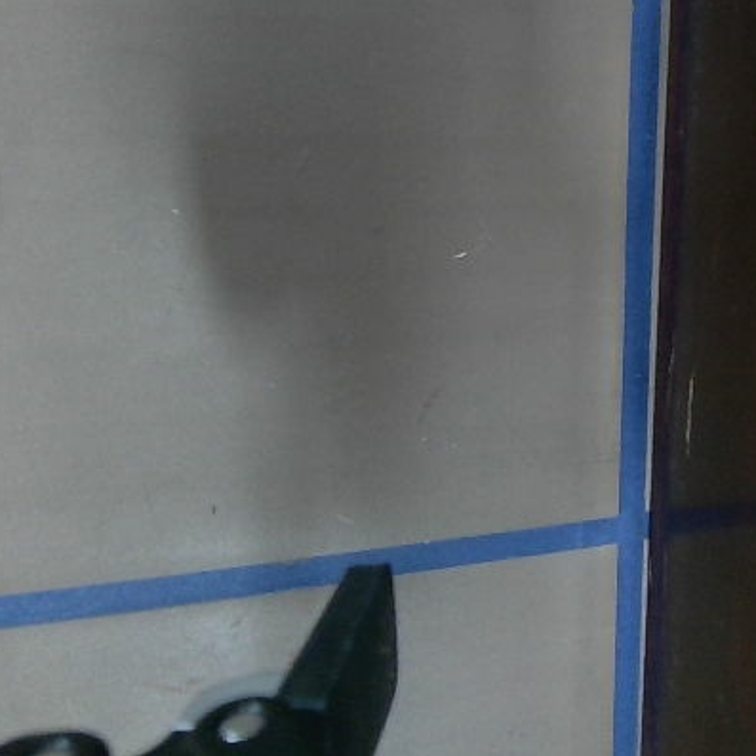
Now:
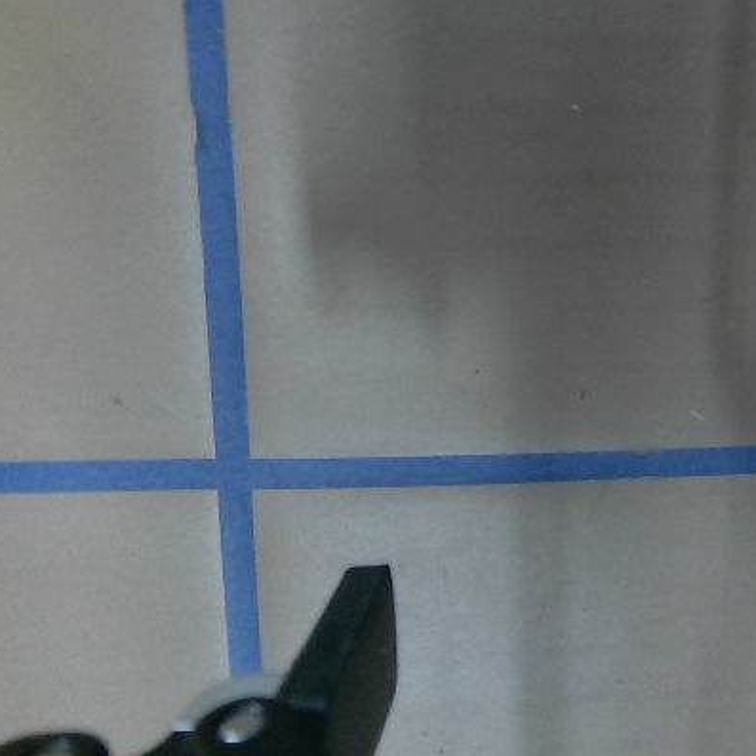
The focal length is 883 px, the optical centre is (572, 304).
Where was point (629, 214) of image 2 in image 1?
[245, 318]
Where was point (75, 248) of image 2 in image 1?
out of view
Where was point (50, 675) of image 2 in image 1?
out of view
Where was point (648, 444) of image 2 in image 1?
[290, 554]
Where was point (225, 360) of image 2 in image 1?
out of view
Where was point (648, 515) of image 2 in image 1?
[297, 627]
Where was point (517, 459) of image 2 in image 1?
[139, 584]
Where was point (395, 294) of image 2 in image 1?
out of view
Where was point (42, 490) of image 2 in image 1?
out of view
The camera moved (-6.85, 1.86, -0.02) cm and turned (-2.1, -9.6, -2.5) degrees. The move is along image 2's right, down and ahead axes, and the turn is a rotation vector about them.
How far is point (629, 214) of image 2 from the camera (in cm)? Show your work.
Match in image 1: (245, 318)
Lens distortion: small
Without the rotation = (245, 318) rotated by (2.1, 9.6, 2.5) degrees = (405, 275)
Disparity in x = 405 − 629 = -224 px
Pixels from centre = 405 − 572 = -167 px
Depth = (focal length × move right − pixels from centre × move ahead) / disparity = (883 × (-6.85) − (-167) × (-0.02)) / (-224) = (-6048.55 − 3.34) / (-224) = -6051.89 / (-224) = 27.0 cm
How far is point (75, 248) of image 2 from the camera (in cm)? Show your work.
Match in image 1: out of view, so can't triangulate
Estimated depth ≈ 25.2 cm
